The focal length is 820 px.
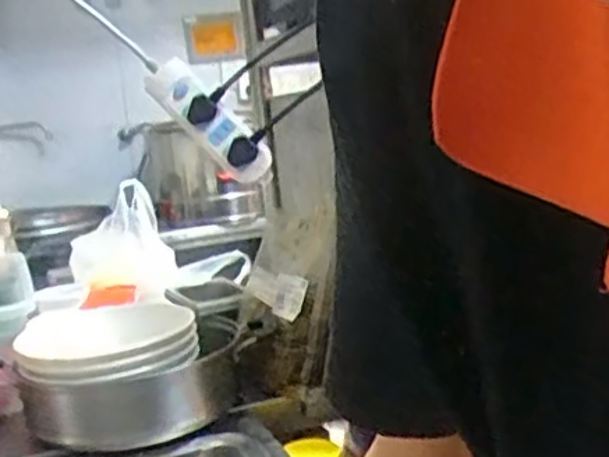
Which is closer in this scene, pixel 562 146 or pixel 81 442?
pixel 562 146

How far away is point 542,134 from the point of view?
210 mm

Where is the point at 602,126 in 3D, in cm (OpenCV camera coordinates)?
(7.2, -2.5, 20.1)

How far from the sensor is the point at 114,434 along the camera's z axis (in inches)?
40.24

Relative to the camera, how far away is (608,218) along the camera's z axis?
0.677ft

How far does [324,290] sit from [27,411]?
16.45 inches

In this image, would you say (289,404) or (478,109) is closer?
(478,109)

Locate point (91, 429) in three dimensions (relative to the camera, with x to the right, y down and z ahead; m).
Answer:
(-0.265, 0.250, 1.003)

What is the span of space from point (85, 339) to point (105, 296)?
0.204 metres

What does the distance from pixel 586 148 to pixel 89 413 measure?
89.8 cm

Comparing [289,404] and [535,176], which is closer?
[535,176]

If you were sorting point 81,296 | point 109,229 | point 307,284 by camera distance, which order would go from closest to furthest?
point 307,284 < point 81,296 < point 109,229

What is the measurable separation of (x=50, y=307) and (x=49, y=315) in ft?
0.057

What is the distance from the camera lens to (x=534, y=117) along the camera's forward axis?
21.0 cm

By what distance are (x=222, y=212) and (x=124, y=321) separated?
52.96 inches

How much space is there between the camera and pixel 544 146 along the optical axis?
8.29 inches

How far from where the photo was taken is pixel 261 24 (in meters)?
1.323

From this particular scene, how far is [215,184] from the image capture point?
2935 millimetres

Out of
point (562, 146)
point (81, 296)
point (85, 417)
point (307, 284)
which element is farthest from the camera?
point (81, 296)

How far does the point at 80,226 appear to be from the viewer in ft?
9.362

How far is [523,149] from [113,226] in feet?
5.503

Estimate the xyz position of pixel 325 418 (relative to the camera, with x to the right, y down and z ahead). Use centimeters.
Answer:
(2.7, 25.1, 107.9)

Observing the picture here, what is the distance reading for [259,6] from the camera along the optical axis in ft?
4.285
